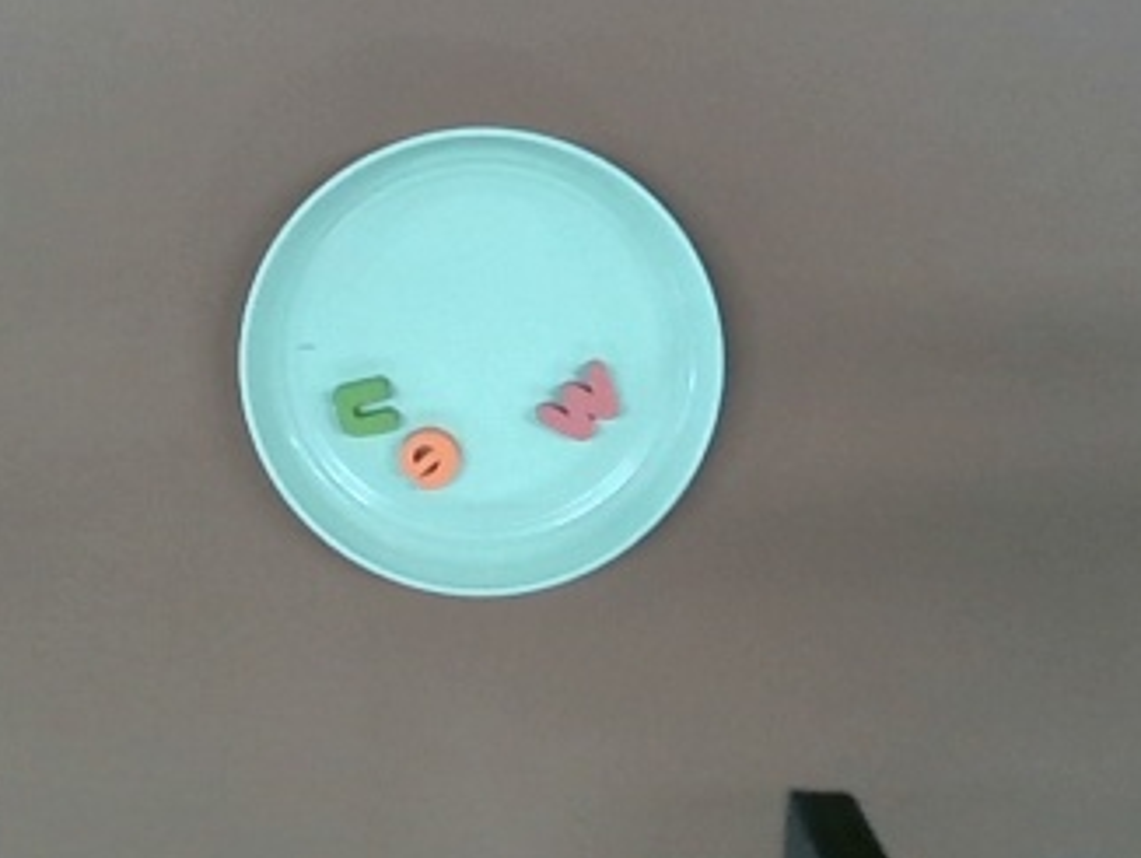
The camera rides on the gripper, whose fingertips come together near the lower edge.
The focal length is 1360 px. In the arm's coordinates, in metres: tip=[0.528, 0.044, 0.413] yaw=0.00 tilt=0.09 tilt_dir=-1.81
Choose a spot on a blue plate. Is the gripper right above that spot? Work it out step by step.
Blue plate: at (467, 267)
Spot straight below the gripper: (474, 267)
Offset right in the picture ≈ -0.003 m
Offset up in the picture ≈ -0.001 m
Picture right, in the arm's axes = (cos(yaw), sin(yaw)) = (cos(0.00), sin(0.00)) = (1.000, 0.000)
Picture up, in the arm's axes = (-sin(yaw), cos(yaw)) = (0.000, 1.000)
Move = offset right · picture right + offset up · picture up = -0.003 · (1.000, 0.000) + (-0.001) · (0.000, 1.000) = (-0.003, -0.001) m
Target = tip + move = (0.528, 0.044) + (-0.003, -0.001) = (0.525, 0.043) m
Distance to move = √((-0.003)² + (-0.001)²) = 0.003 m
Lined up (within 0.02 m)? 0.003 < 0.02, so yes
